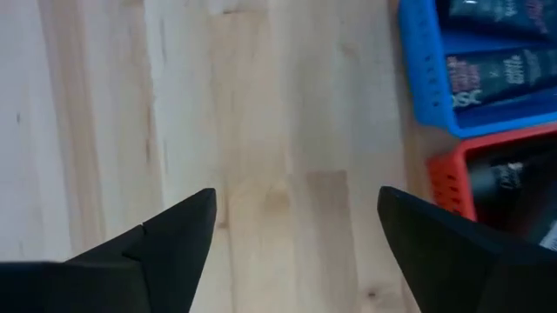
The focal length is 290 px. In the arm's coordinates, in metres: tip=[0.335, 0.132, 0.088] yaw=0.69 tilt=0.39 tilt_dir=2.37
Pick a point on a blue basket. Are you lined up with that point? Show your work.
Blue basket: at (474, 65)
Where the gripper would land: (297, 185)
Gap right in the picture ≈ 0.118 m
Gap up in the picture ≈ 0.082 m
Picture right, in the arm's axes = (cos(yaw), sin(yaw)) = (cos(0.69), sin(0.69)) = (0.771, 0.637)
Picture up, in the arm's axes = (-sin(yaw), cos(yaw)) = (-0.637, 0.771)
Move = gap right × picture right + gap up × picture up = 0.118 × (0.771, 0.637) + 0.082 × (-0.637, 0.771) = (0.039, 0.138) m
New position = tip + move = (0.335, 0.132) + (0.039, 0.138) = (0.374, 0.270) m
Length of the move = √(0.039² + 0.138²) = 0.143 m
Lined up (within 0.02 m)? 0.143 ≥ 0.02, so no
